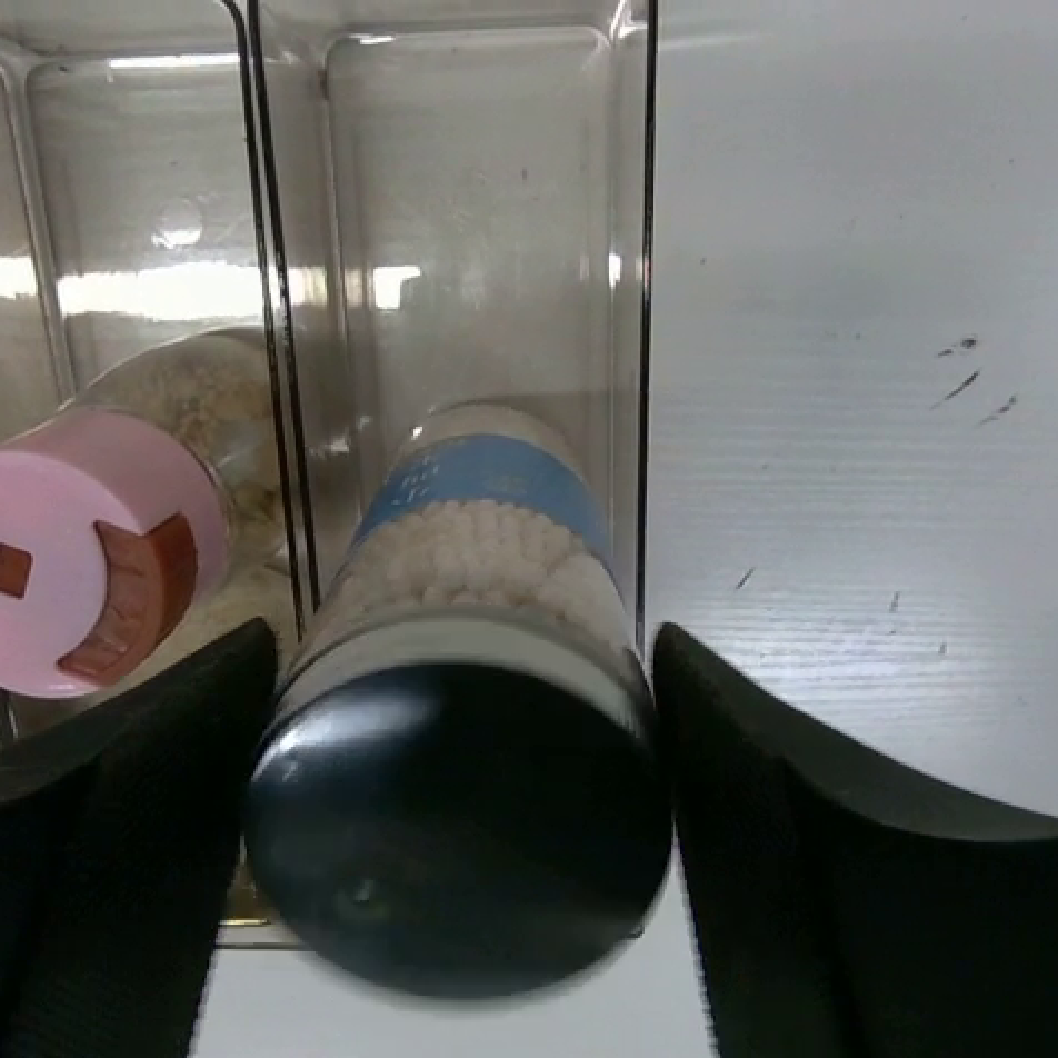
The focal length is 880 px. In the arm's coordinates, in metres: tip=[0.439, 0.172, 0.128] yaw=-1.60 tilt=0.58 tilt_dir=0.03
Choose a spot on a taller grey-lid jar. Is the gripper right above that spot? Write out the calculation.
Taller grey-lid jar: at (465, 590)
Spot straight below the gripper: (461, 639)
Error right in the picture ≈ 0.003 m
Error up in the picture ≈ 0.017 m
Picture right, in the arm's axes = (cos(yaw), sin(yaw)) = (cos(-1.60), sin(-1.60)) = (-0.029, -1.000)
Picture up, in the arm's axes = (-sin(yaw), cos(yaw)) = (1.000, -0.029)
Move = error right · picture right + error up · picture up = 0.003 · (-0.029, -1.000) + 0.017 · (1.000, -0.029) = (0.017, -0.003) m
Goal = tip + move = (0.439, 0.172) + (0.017, -0.003) = (0.456, 0.169) m
Length of the move = √(0.017² + (-0.003)²) = 0.017 m
Lined up (within 0.02 m)? 0.017 < 0.02, so yes
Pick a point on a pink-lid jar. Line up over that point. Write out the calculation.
Pink-lid jar: at (65, 567)
Spot straight below the gripper: (461, 639)
Error right in the picture ≈ -0.067 m
Error up in the picture ≈ 0.012 m
Picture right, in the arm's axes = (cos(yaw), sin(yaw)) = (cos(-1.60), sin(-1.60)) = (-0.029, -1.000)
Picture up, in the arm's axes = (-sin(yaw), cos(yaw)) = (1.000, -0.029)
Move = error right · picture right + error up · picture up = -0.067 · (-0.029, -1.000) + 0.012 · (1.000, -0.029) = (0.014, 0.067) m
Goal = tip + move = (0.439, 0.172) + (0.014, 0.067) = (0.453, 0.239) m
Length of the move = √(0.014² + 0.067²) = 0.068 m
Lined up before moving (within 0.02 m)? 0.068 ≥ 0.02, so no
